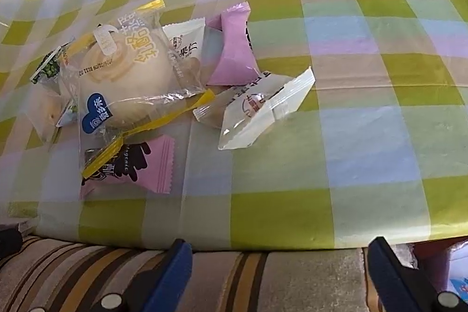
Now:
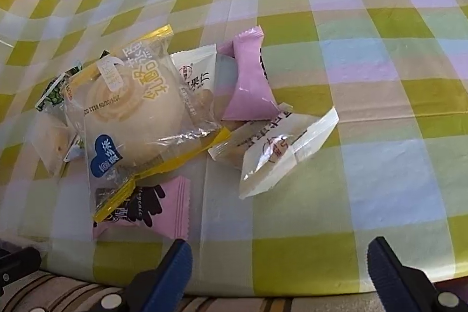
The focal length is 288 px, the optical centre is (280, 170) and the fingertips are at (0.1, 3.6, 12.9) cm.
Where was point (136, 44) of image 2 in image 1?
[130, 14]
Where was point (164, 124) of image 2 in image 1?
[153, 85]
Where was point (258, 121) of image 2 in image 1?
[241, 86]
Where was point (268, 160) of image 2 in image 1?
[247, 115]
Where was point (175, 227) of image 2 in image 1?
[159, 181]
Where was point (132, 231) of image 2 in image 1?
[118, 188]
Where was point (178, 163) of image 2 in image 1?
[164, 121]
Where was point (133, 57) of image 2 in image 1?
[127, 25]
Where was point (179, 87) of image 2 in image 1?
[168, 52]
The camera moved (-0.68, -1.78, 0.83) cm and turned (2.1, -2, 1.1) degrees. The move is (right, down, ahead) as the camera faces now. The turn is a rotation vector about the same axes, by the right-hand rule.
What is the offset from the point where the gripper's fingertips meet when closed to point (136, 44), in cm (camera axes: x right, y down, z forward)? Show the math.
Same point in image 1: (130, 14)
Lens distortion: too large to triangulate
Estimated depth ≈ 15.4 cm
Right of the camera ≈ -9.2 cm
Down from the camera ≈ -8.0 cm
From the fingertips = (right, down, depth) - fingertips = (-9.2, -8.0, 15.4) - (0.1, 3.6, 12.9) = (-9.3, -11.6, 2.5) cm
Between the fingers? no
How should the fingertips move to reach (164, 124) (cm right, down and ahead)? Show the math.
Same point in image 1: (153, 85)
Lens distortion: too large to triangulate
Estimated depth ≈ 14.8 cm
Right of the camera ≈ -6.4 cm
Down from the camera ≈ -2.5 cm
From the fingertips = (right, down, depth) - fingertips = (-6.4, -2.5, 14.8) - (0.1, 3.6, 12.9) = (-6.5, -6.1, 1.9) cm
Between the fingers? no
